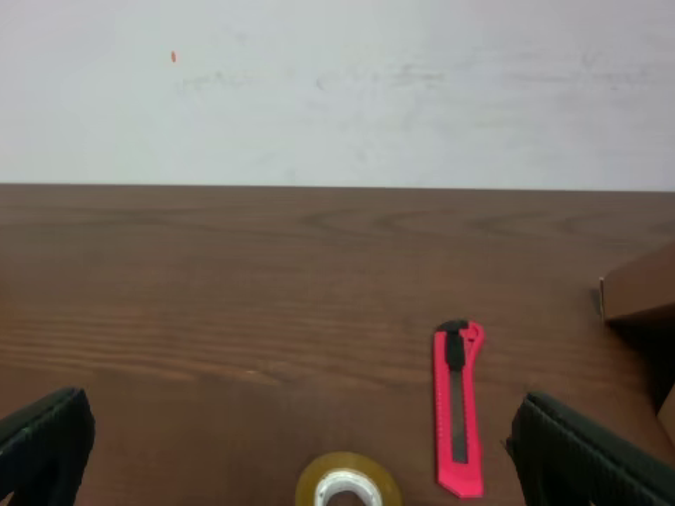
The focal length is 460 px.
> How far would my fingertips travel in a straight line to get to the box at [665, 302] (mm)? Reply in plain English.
The fingertips are 297 millimetres from the box.
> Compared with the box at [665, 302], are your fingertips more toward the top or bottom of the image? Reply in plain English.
The fingertips are closer to the bottom edge than the box at [665, 302].
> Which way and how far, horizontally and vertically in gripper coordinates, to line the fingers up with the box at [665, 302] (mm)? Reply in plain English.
The gripper should go 230 millimetres right and 79 millimetres down.
